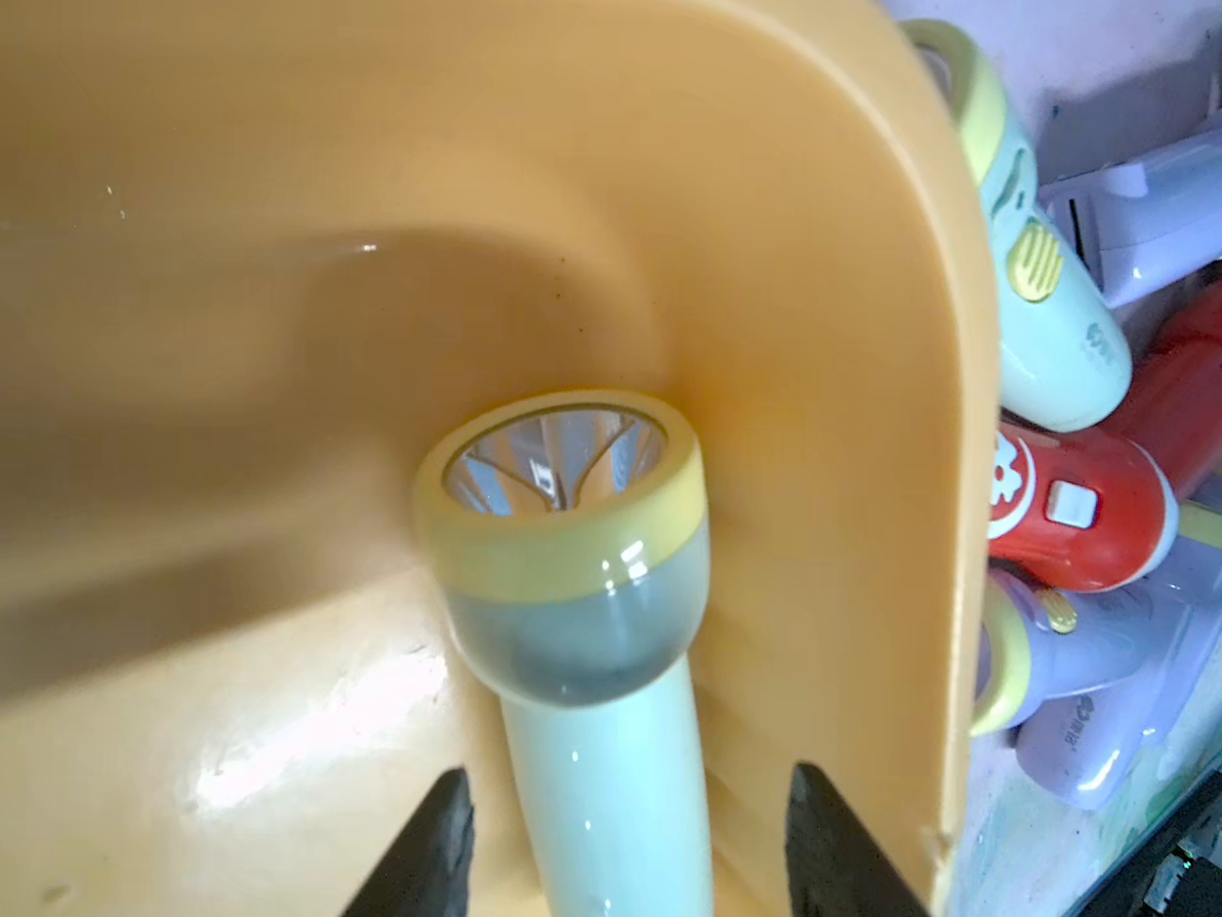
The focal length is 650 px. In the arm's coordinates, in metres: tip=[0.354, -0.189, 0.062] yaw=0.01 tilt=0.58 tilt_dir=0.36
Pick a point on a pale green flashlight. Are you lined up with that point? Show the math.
Pale green flashlight: pixel (609, 749)
Where the gripper would land: (507, 608)
Offset right in the picture ~ 0.004 m
Offset up in the picture ~ -0.007 m
Picture right, in the arm's axes = (cos(yaw), sin(yaw)) = (cos(0.01), sin(0.01)) = (1.000, 0.010)
Picture up, in the arm's axes = (-sin(yaw), cos(yaw)) = (-0.010, 1.000)
Move = offset right * picture right + offset up * picture up = 0.004 * (1.000, 0.010) + (-0.007) * (-0.010, 1.000) = (0.004, -0.007) m
New position = tip + move = (0.354, -0.189) + (0.004, -0.007) = (0.358, -0.196) m
Distance to move = sqrt(0.004**2 + (-0.007)**2) = 0.008 m
Lined up (within 0.02 m)? 0.008 < 0.02, so yes
